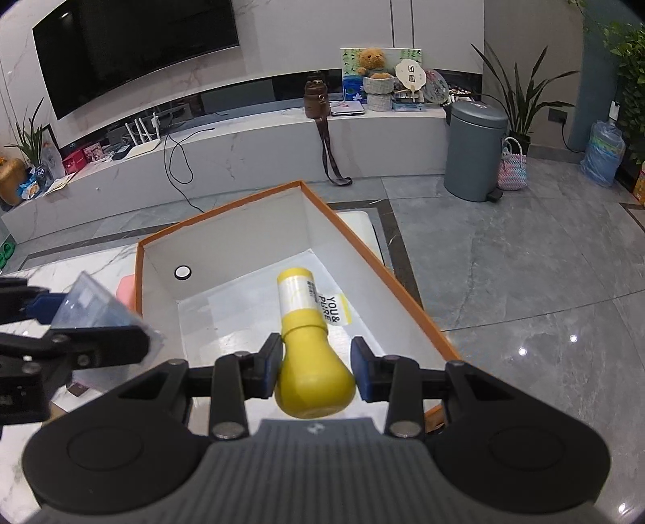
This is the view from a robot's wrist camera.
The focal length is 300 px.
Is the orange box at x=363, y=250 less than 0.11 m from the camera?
Nope

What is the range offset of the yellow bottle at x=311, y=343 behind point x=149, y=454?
Approximately 0.072 m

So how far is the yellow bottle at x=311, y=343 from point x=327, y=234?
Approximately 0.236 m

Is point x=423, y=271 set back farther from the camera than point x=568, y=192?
Nope

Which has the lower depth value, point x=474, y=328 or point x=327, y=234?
Point x=327, y=234

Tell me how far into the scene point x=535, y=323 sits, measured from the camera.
Approximately 0.744 m

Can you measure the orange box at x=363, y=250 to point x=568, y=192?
Approximately 1.675 m

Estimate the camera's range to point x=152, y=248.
Approximately 0.321 m

